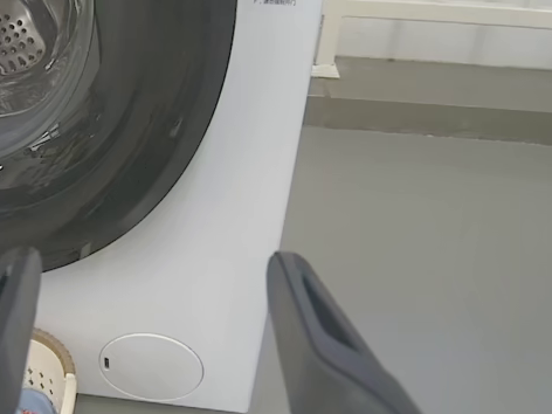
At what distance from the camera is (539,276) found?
35.77 inches

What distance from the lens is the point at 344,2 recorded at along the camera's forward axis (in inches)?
46.50

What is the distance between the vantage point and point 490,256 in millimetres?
931

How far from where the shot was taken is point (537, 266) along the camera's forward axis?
926 millimetres

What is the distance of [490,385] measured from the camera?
0.73m

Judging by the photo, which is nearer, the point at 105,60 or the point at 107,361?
the point at 105,60

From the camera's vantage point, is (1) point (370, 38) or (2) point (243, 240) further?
(1) point (370, 38)

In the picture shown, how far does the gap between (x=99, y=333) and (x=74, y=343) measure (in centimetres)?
3.1

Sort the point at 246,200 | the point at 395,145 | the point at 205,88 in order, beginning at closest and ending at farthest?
1. the point at 205,88
2. the point at 246,200
3. the point at 395,145

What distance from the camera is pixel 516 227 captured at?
1003mm

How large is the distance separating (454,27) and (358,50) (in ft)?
0.65

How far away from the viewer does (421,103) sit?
1216 millimetres

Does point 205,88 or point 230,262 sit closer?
point 205,88

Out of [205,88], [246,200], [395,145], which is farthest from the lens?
[395,145]

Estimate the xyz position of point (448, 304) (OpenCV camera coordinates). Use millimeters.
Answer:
(216, 124, 834)

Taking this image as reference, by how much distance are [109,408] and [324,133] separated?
74.0 centimetres

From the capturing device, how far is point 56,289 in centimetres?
51.4

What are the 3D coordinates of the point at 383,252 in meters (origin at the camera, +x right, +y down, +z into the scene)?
(0.149, 0.063, 0.906)

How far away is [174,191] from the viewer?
45.8 cm

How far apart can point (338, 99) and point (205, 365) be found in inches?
29.58

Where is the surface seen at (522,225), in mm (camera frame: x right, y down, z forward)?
(370, 25, 1011)

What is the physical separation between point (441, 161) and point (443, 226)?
8.34 inches

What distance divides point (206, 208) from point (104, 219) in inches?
3.41
